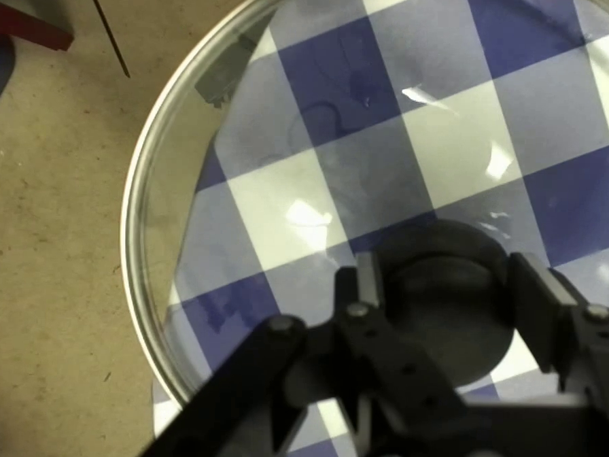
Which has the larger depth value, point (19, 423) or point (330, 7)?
point (19, 423)

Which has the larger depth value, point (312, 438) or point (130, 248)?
point (312, 438)

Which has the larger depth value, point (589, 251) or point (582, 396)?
point (589, 251)

